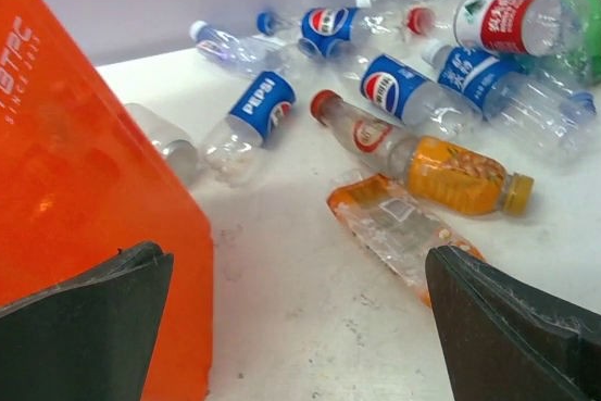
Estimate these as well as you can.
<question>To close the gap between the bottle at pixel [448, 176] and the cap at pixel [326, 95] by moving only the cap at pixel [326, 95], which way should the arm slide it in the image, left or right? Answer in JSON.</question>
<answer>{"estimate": "right"}</answer>
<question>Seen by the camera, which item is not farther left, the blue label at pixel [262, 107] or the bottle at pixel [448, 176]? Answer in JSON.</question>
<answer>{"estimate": "the bottle"}</answer>
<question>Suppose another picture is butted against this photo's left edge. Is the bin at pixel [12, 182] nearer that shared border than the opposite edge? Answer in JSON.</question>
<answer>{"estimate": "yes"}</answer>
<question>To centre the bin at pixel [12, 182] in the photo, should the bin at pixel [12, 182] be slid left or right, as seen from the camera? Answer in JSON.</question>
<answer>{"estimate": "right"}</answer>
